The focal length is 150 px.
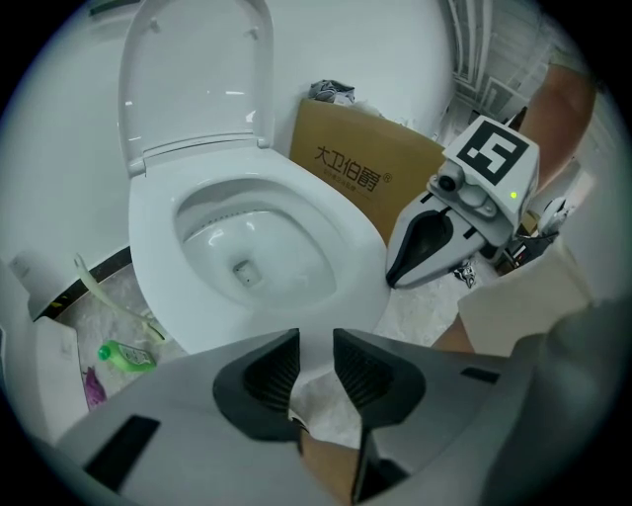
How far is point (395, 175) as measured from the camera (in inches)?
18.82

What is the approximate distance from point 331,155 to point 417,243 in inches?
25.29

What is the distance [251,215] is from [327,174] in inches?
18.45

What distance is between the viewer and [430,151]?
36.0cm

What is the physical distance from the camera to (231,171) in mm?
284

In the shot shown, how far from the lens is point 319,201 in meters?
0.289

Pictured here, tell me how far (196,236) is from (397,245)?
409 mm

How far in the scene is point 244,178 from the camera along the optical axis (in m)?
0.297

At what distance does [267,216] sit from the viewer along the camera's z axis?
407 millimetres

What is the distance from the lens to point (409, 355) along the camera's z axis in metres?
0.051

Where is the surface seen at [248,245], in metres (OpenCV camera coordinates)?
(-0.201, -0.025, 0.427)

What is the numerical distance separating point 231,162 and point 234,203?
100mm

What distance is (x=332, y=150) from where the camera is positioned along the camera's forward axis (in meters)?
0.605

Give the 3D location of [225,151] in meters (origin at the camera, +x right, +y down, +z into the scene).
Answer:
(-0.231, -0.264, 0.306)

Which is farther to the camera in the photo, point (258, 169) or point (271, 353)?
point (258, 169)

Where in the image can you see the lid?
(198,80)

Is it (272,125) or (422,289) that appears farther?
(422,289)

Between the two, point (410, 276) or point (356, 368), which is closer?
point (356, 368)
